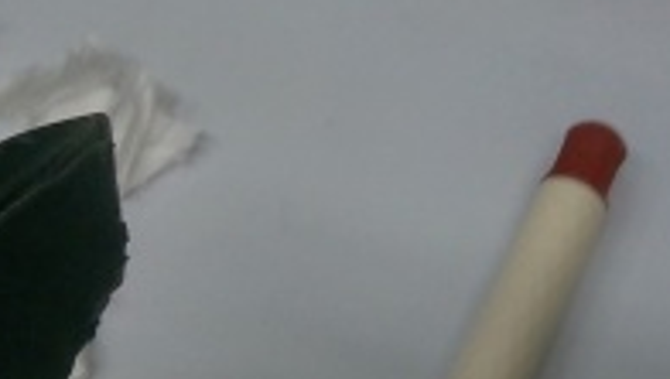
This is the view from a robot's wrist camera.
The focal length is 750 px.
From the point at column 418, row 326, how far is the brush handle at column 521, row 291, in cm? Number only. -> 3.6
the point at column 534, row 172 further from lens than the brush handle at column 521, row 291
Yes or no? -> Yes.
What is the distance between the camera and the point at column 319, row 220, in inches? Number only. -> 10.5
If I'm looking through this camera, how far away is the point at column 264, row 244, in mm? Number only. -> 263
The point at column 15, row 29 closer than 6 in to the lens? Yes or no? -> No.
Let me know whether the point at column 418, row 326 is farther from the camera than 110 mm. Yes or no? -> Yes.
